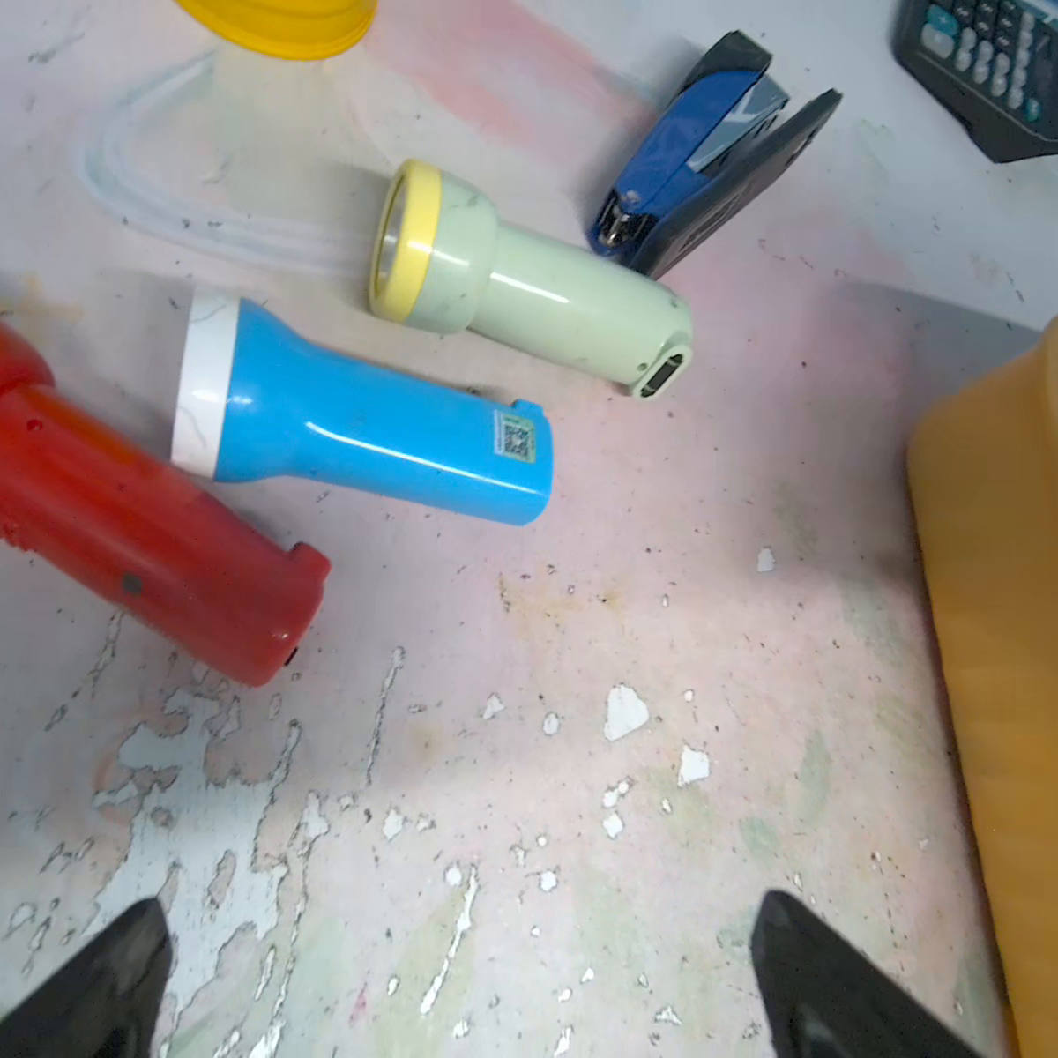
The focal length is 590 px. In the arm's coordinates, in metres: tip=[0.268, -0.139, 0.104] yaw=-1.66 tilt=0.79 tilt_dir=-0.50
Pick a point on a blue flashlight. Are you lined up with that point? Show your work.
Blue flashlight: pixel (282, 409)
Spot straight below the gripper: (343, 815)
Offset right in the picture ≈ -0.029 m
Offset up in the picture ≈ 0.102 m
Picture right, in the arm's axes = (cos(yaw), sin(yaw)) = (cos(-1.66), sin(-1.66)) = (-0.089, -0.996)
Picture up, in the arm's axes = (-sin(yaw), cos(yaw)) = (0.996, -0.089)
Move = offset right × picture right + offset up × picture up = -0.029 × (-0.089, -0.996) + 0.102 × (0.996, -0.089) = (0.104, 0.020) m
New position = tip + move = (0.268, -0.139) + (0.104, 0.020) = (0.372, -0.119) m
Distance to move = √(0.104² + 0.020²) = 0.106 m
Lined up (within 0.02 m)? 0.106 ≥ 0.02, so no
